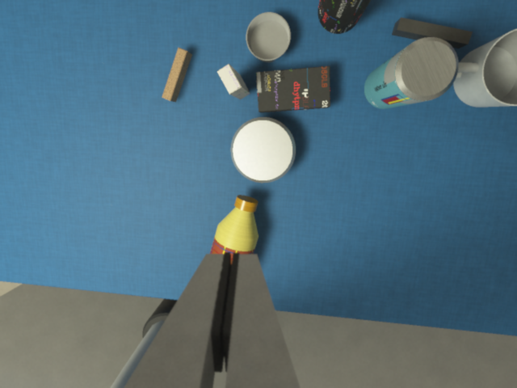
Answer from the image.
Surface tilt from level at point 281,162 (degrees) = 0
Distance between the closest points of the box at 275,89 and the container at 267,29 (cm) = 1.3
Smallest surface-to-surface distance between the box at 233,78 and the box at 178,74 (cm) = 6.0
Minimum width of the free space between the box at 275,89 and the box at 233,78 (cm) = 1.3
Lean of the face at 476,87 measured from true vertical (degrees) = 2
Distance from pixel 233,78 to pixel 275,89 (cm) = 6.2
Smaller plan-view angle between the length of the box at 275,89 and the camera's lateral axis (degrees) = 4
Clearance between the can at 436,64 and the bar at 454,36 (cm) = 3.5
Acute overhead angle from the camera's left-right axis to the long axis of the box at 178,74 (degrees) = 67
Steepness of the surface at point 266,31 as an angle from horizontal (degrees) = 0
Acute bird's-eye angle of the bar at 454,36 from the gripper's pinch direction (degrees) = 12
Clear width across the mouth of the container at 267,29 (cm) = 5.2
